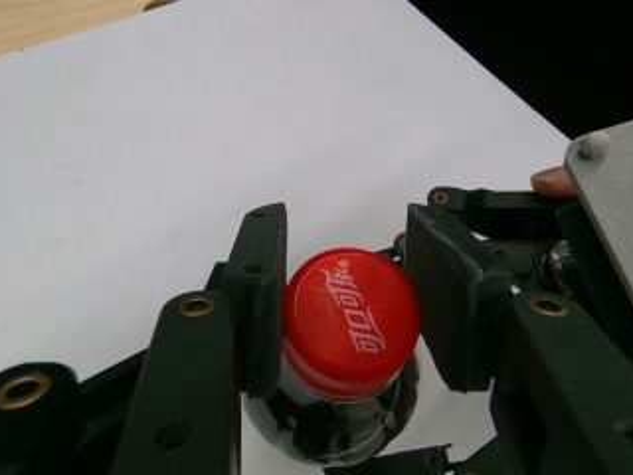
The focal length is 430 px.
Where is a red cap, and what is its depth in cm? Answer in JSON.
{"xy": [353, 323], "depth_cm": 9.2}
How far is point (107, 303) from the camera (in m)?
0.28
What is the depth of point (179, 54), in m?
0.38
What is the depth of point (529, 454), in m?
0.07
